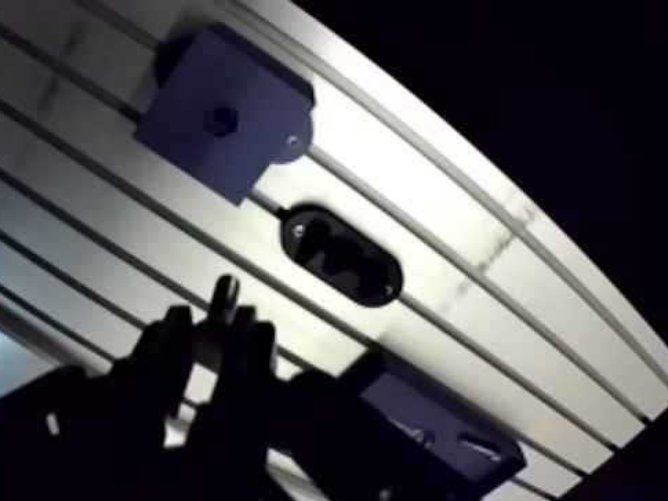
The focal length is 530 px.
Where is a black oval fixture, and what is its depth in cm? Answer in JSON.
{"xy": [327, 247], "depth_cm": 36.6}
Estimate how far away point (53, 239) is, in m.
0.39
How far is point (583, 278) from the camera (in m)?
0.41
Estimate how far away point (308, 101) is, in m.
0.27
